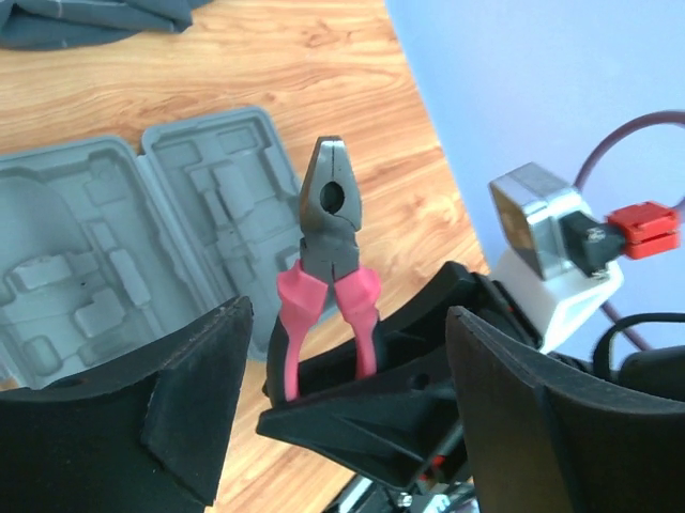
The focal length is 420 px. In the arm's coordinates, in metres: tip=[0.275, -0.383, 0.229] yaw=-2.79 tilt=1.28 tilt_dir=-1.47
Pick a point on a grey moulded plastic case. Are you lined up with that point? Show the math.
Grey moulded plastic case: at (124, 243)
Spot straight below the gripper: (293, 323)
Offset right in the picture ≈ -0.037 m
Offset up in the picture ≈ 0.072 m
Picture right, in the arm's axes = (cos(yaw), sin(yaw)) = (cos(-2.79), sin(-2.79)) = (-0.939, -0.344)
Picture up, in the arm's axes = (-sin(yaw), cos(yaw)) = (0.344, -0.939)
Move = offset right · picture right + offset up · picture up = -0.037 · (-0.939, -0.344) + 0.072 · (0.344, -0.939) = (0.060, -0.055) m
Target = tip + move = (0.275, -0.383) + (0.060, -0.055) = (0.335, -0.438) m
Distance to move = √(0.060² + (-0.055)²) = 0.081 m
Lined up (within 0.02 m)? 0.081 ≥ 0.02, so no
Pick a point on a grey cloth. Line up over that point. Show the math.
Grey cloth: at (32, 24)
Spot straight below the gripper: (293, 323)
Offset right in the picture ≈ -0.121 m
Offset up in the picture ≈ 0.199 m
Picture right, in the arm's axes = (cos(yaw), sin(yaw)) = (cos(-2.79), sin(-2.79)) = (-0.939, -0.344)
Picture up, in the arm's axes = (-sin(yaw), cos(yaw)) = (0.344, -0.939)
Move = offset right · picture right + offset up · picture up = -0.121 · (-0.939, -0.344) + 0.199 · (0.344, -0.939) = (0.182, -0.145) m
Target = tip + move = (0.275, -0.383) + (0.182, -0.145) = (0.457, -0.528) m
Distance to move = √(0.182² + (-0.145)²) = 0.233 m
Lined up before moving (within 0.02 m)? 0.233 ≥ 0.02, so no
